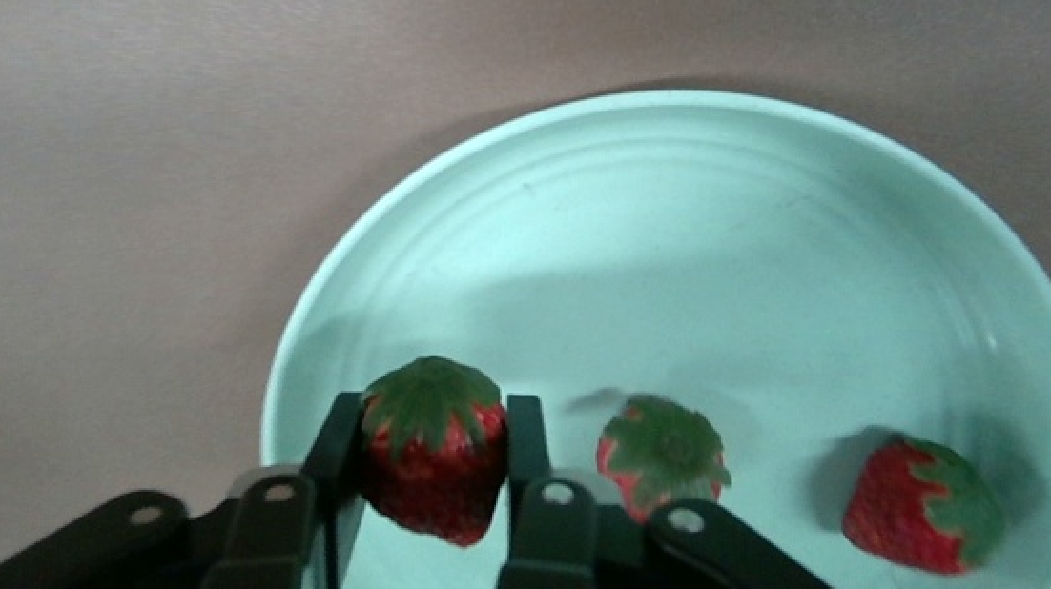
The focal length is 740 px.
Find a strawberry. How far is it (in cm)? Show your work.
Pixel: (432, 414)
Edges: (432, 532), (436, 356)
Apparent size = sqrt((436 - 432)^2 + (532 - 356)^2) = 176 px
Real size: about 3.3 cm
Depth = focal length * real size / apparent size = 740 * 3.3 / 176 = 13.9 cm
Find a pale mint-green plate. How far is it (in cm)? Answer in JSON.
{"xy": [746, 258], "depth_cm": 18.7}
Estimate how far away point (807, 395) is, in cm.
19.5
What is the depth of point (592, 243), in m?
0.189
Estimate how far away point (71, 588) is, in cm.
9.3
